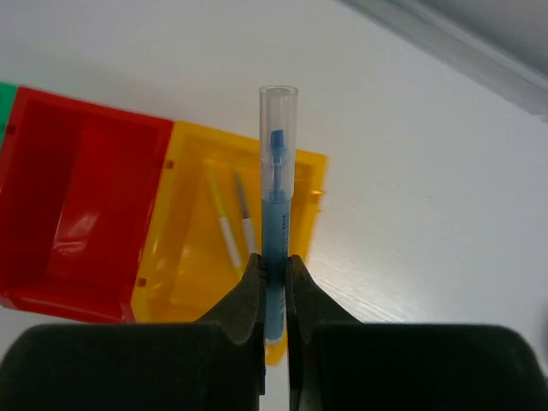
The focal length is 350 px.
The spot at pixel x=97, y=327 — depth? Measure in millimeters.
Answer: 34
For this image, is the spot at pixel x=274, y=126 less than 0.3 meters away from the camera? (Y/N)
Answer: Y
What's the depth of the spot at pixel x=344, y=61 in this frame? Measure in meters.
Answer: 0.347
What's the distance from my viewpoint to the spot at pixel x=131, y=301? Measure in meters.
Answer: 0.248
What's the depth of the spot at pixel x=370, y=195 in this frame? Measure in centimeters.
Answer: 33.8
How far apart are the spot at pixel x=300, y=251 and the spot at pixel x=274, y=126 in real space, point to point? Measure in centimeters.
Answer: 15.8
